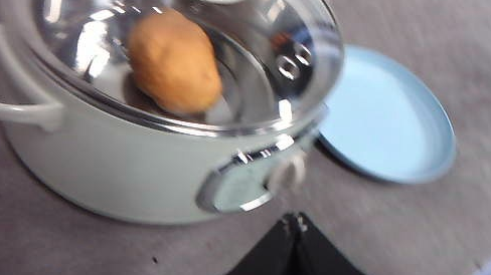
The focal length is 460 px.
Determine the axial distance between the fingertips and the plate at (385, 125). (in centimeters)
approx. 39.6 centimeters
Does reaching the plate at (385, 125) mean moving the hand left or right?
right
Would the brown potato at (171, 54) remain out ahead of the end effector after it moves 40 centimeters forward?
no
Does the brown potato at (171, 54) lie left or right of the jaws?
left
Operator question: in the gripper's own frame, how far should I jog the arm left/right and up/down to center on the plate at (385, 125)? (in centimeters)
10.9 centimeters right, then 10.6 centimeters down
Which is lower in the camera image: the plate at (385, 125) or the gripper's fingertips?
the gripper's fingertips
